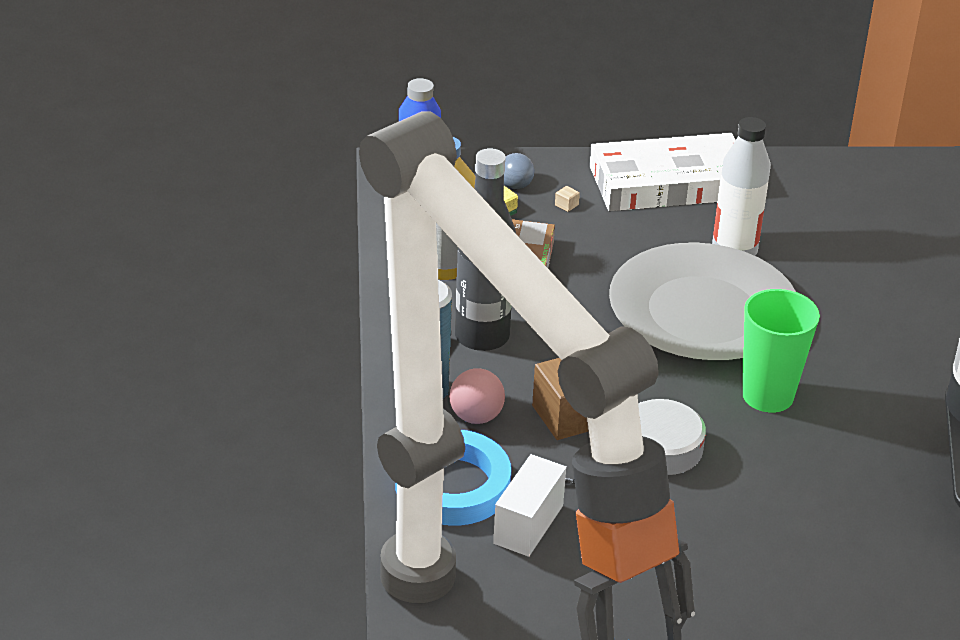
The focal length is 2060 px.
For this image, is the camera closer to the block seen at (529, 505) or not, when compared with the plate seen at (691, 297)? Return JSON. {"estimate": true}
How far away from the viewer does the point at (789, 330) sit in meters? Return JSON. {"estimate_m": 2.16}
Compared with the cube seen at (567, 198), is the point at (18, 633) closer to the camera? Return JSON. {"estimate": false}
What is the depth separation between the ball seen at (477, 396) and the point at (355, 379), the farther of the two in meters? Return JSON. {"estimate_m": 1.19}
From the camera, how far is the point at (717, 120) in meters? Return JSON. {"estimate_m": 3.90}
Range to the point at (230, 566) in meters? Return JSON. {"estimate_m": 2.94}
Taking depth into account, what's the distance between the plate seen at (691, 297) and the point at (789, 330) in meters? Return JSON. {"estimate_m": 0.17}
